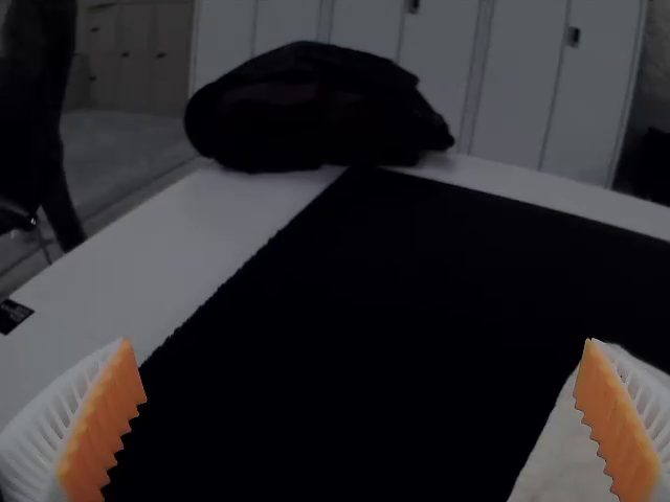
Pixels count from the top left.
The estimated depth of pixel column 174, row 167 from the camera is 3.10 metres.
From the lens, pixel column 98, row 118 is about 3.99 metres away.
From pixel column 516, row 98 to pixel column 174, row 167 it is 2.09 metres.
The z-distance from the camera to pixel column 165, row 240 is 0.63 metres.
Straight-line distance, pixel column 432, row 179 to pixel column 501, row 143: 2.71 metres.
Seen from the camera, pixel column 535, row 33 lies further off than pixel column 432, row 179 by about 2.18 metres.
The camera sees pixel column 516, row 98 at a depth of 3.33 metres.
